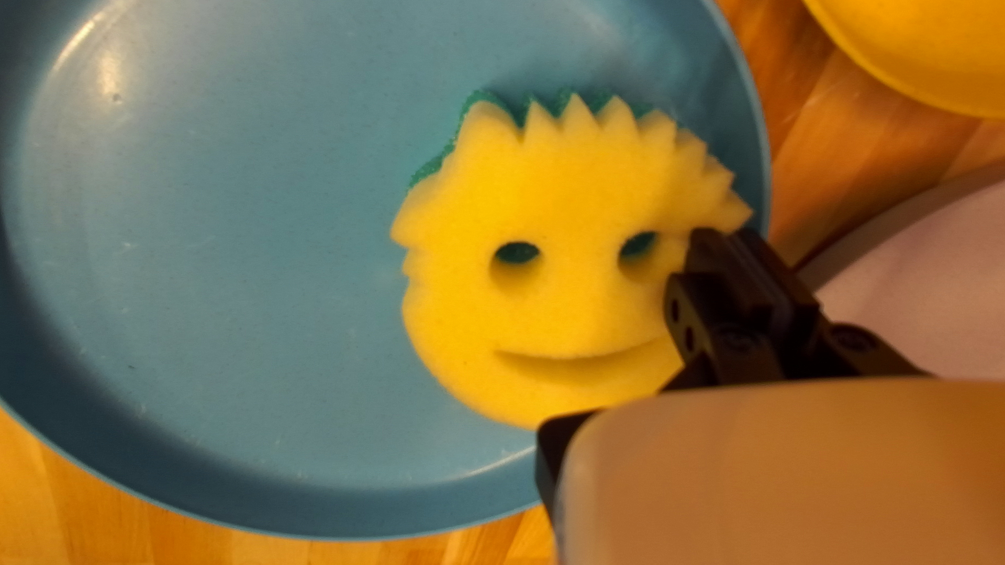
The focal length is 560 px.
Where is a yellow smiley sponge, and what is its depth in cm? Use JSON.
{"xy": [556, 206], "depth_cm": 14.4}
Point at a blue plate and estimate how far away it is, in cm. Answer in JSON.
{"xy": [221, 126], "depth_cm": 15.9}
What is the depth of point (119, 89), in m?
0.150
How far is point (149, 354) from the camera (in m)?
0.197
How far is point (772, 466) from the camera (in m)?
0.068
